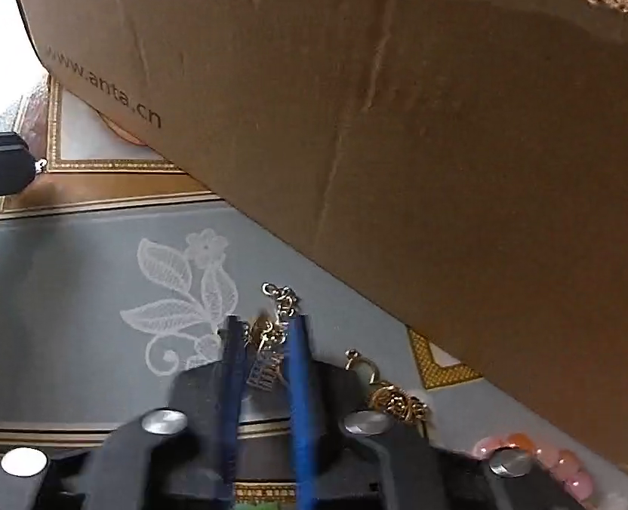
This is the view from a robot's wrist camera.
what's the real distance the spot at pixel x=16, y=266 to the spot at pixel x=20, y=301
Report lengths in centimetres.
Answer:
1.4 cm
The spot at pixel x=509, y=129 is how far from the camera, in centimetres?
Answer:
8.1 cm
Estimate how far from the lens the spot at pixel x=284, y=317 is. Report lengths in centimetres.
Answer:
14.5 cm
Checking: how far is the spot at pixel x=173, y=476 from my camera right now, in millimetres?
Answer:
71 mm
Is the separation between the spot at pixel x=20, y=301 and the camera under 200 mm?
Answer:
yes
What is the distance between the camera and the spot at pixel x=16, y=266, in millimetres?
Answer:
137 mm
